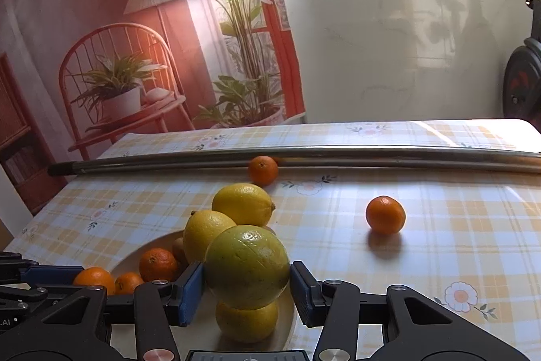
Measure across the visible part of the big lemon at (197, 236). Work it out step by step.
True size ≈ 4.7 cm
Endpoints: (184, 251), (220, 212)
Size in pixels = √((220 - 184)² + (251 - 212)²) = 53 px
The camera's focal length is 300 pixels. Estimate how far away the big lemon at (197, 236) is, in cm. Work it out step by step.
Distance from the camera = focal length × true size / size in pixels = 300 × 4.7 / 53 = 26.6 cm
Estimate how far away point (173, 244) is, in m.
0.30
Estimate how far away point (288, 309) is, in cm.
21.5
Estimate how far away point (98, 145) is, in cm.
98.2
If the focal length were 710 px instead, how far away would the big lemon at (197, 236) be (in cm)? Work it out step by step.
Distance from the camera = focal length × true size / size in pixels = 710 × 4.7 / 53 = 63.0 cm
